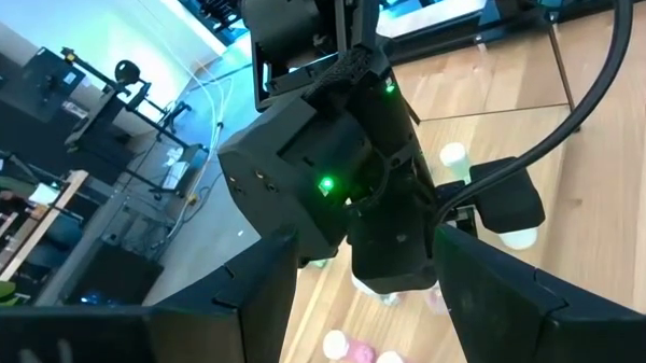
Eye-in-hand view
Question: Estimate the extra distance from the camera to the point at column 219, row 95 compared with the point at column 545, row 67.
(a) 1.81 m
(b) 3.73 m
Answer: b

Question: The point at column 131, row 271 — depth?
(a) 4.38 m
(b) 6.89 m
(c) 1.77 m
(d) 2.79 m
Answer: d

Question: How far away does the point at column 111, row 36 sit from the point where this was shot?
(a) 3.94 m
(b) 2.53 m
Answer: a

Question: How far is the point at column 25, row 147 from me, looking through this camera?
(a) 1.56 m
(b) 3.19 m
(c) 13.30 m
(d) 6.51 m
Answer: b

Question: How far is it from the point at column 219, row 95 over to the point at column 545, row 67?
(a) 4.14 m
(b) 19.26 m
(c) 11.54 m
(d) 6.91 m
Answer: a

